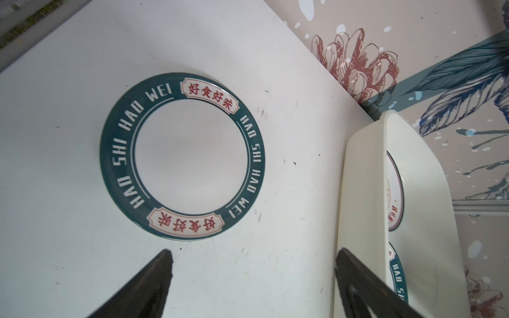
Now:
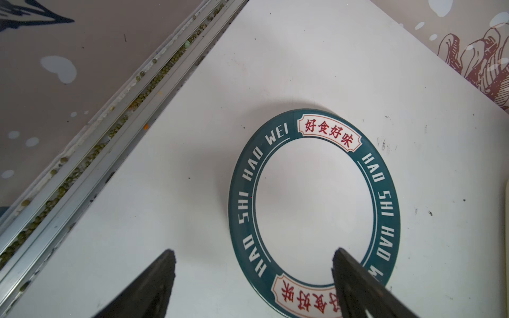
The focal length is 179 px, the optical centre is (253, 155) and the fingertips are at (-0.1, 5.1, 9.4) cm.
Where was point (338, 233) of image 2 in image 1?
[216, 176]
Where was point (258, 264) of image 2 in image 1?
[134, 199]
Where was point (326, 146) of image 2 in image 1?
[210, 108]
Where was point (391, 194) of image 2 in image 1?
[260, 146]
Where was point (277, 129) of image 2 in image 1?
[159, 88]
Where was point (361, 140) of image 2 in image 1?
[239, 104]
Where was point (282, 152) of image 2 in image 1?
[165, 109]
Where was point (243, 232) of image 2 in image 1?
[118, 173]
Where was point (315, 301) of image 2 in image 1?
[191, 225]
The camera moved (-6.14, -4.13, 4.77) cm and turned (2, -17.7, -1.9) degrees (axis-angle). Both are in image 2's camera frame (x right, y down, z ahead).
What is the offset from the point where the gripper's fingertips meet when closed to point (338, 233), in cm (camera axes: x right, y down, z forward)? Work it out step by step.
Match in image 1: (216, 176)
Lens distortion: small
Corrected for the turn = (216, 176) rotated by (-2, 17.7, 1.9) degrees = (271, 182)
Shift in x = 271 - 338 = -67 px
Pixels from centre = 271 - 253 = 18 px
Depth = (focal length * move right - pixels from centre * move ahead) / shift = (179 * (-6.14) - 18 * 4.77) / (-67) = (-1099.06 - 85.86) / (-67) = -1184.92 / (-67) = 17.7 cm
Right of the camera: about 8.4 cm
Down from the camera: about 7.3 cm
From the fingertips = (right, down, depth) - fingertips = (8.4, 7.3, 17.7) - (-0.1, 5.1, 9.4) = (8.5, 2.2, 8.3) cm
Would the fingertips close on that exact spot? no
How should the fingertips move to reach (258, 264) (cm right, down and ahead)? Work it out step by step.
Match in image 1: (134, 199)
Lens distortion: small
Corrected for the turn = (134, 199) rotated by (-2, 17.7, 1.9) degrees = (200, 197)
Shift in y = 197 - 264 = -67 px
Pixels from centre = 197 - 155 = 42 px
Depth = (focal length * move down - pixels from centre * move ahead) / shift = (179 * (-4.13) - 42 * 4.77) / (-67) = (-739.27 - 200.34) / (-67) = -939.61 / (-67) = 14.0 cm
Right of the camera: about 0.4 cm
Down from the camera: about 8.0 cm
From the fingertips = (right, down, depth) - fingertips = (0.4, 8.0, 14.0) - (-0.1, 5.1, 9.4) = (0.5, 2.9, 4.6) cm
Would the fingertips close on that exact spot? no
